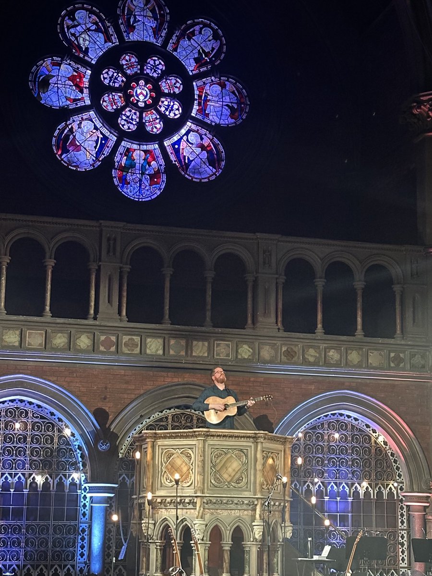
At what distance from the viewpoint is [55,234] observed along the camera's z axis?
18844 mm

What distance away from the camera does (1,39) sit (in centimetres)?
2220

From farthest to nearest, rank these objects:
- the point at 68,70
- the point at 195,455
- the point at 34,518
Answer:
the point at 68,70 → the point at 34,518 → the point at 195,455

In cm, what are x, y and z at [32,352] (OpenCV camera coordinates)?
(-314, 110, 1823)

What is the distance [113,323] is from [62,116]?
5.76m

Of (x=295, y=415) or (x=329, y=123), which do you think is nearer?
(x=295, y=415)

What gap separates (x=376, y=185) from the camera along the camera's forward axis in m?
23.1

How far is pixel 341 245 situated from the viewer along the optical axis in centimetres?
2009

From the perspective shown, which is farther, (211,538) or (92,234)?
(92,234)

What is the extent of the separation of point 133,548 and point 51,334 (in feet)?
12.7

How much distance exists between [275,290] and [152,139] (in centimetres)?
511

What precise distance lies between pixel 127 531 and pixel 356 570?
406 cm

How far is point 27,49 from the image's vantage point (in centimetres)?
2238

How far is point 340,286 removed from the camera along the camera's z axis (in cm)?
2167

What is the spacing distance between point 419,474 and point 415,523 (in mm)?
886

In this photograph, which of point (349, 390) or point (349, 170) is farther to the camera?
point (349, 170)

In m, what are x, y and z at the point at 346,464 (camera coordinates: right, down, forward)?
(2.38, 3.23, 19.45)

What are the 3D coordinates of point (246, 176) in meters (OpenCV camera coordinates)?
(0.65, -2.39, 22.86)

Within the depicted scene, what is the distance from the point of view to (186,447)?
13.5 m

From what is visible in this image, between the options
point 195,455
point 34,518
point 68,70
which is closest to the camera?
point 195,455

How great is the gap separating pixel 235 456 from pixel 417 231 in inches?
370

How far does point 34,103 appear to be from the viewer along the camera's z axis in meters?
22.2

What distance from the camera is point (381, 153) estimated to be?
909 inches
